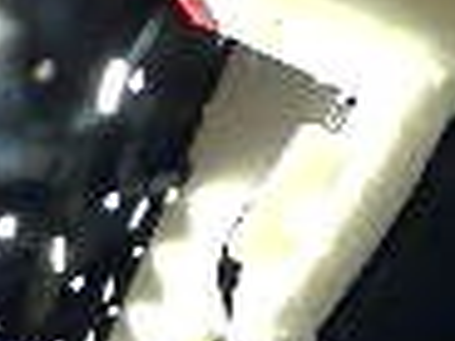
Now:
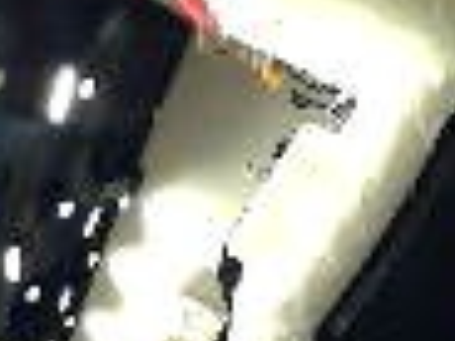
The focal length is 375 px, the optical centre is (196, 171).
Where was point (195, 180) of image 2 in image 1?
[241, 175]
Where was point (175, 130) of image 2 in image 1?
[222, 126]
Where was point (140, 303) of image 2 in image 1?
[183, 297]
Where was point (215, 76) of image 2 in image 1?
[261, 72]
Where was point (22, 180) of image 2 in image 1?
[68, 172]
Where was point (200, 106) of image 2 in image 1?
[246, 100]
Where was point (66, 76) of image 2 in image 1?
[116, 69]
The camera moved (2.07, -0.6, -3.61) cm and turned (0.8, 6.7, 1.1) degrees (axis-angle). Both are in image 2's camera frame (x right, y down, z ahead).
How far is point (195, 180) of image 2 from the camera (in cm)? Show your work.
In image 1: (241, 175)
Lens distortion: small
Corrected for the turn = (241, 175) rotated by (-0.8, -6.7, -1.1) degrees = (197, 180)
Shift in x = 197 - 195 = 2 px, too small to triangulate
Depth ≈ 586.2 cm
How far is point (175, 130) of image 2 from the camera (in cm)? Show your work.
In image 1: (222, 126)
Lens distortion: small
Corrected for the turn = (222, 126) rotated by (-0.8, -6.7, -1.1) degrees = (177, 131)
Shift in x = 177 - 175 = 2 px, too small to triangulate
Depth ≈ 613.5 cm
